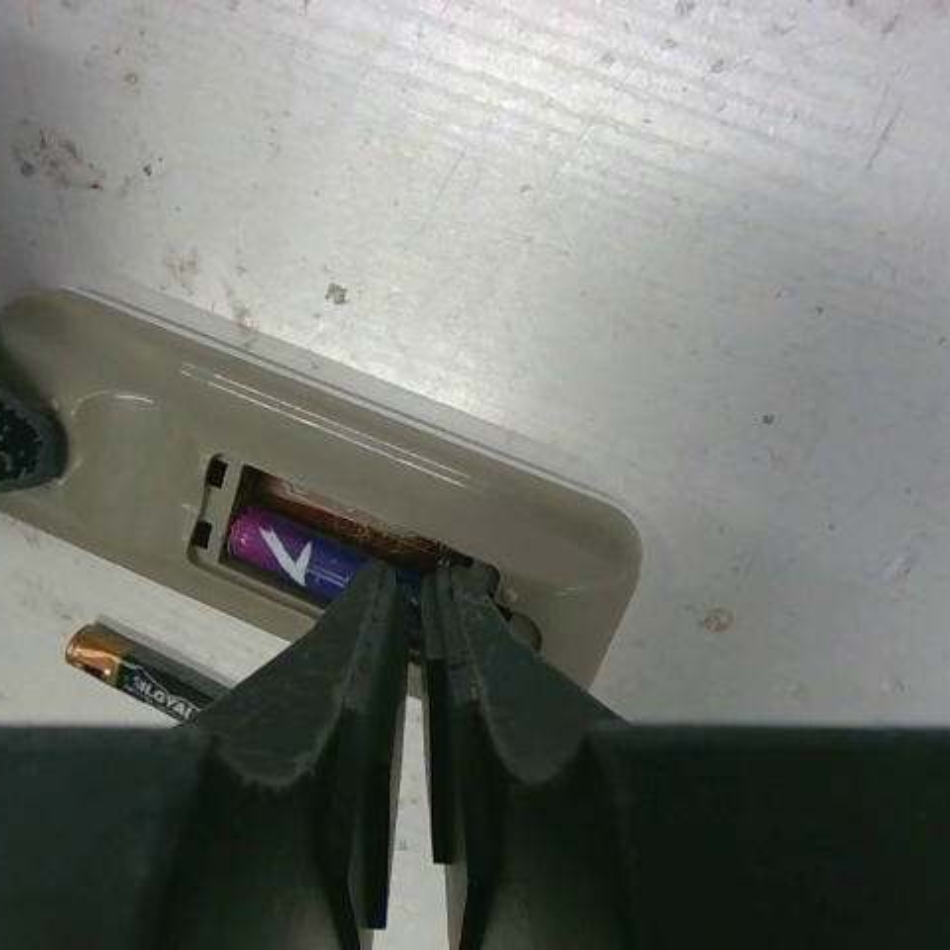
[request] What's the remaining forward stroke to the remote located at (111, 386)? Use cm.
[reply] About 3.3 cm.
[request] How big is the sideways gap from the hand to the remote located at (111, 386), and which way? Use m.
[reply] 0.056 m left.
